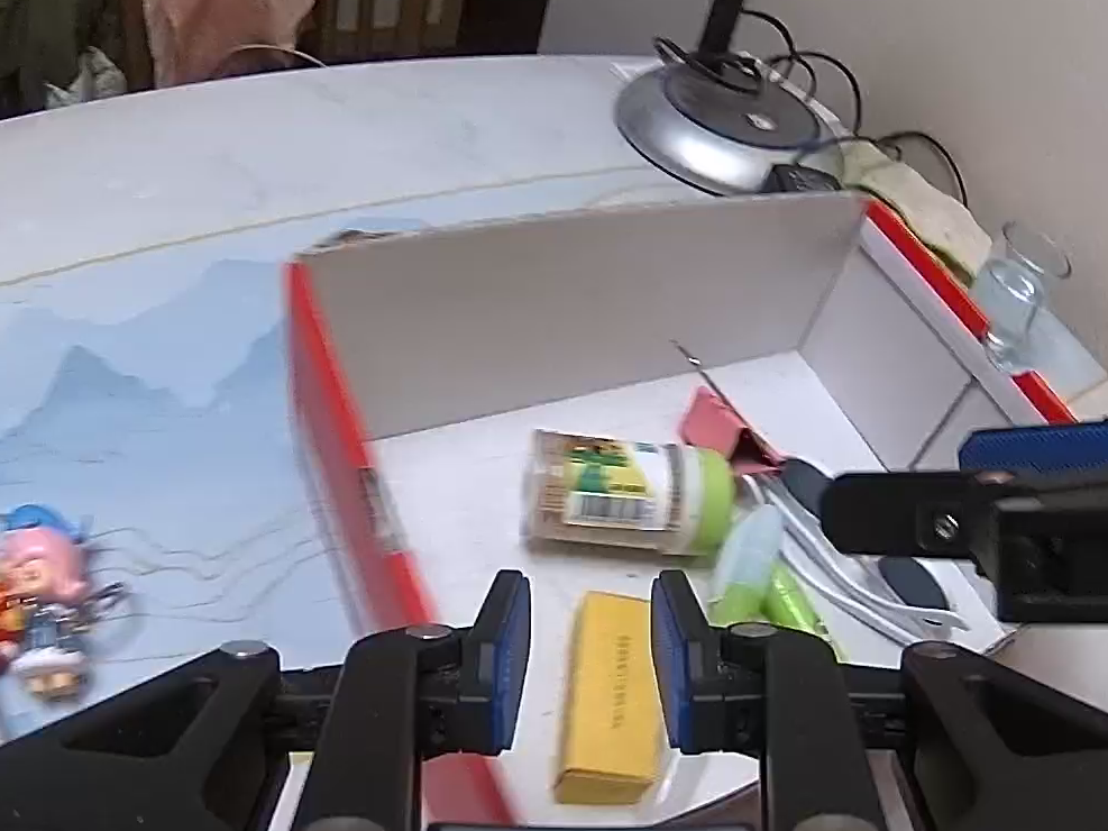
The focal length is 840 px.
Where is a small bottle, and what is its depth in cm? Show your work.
Location: (589, 491)
Endpoints: (525, 482), (733, 505)
Apparent size = sqrt((733 - 525)**2 + (505 - 482)**2) = 209 px
Physical size ~ 8.2 cm
Depth = focal length * physical size / apparent size = 840 * 8.2 / 209 = 33.0 cm
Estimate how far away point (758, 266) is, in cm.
39.4
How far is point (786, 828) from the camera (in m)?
0.06
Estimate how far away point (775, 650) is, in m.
0.10
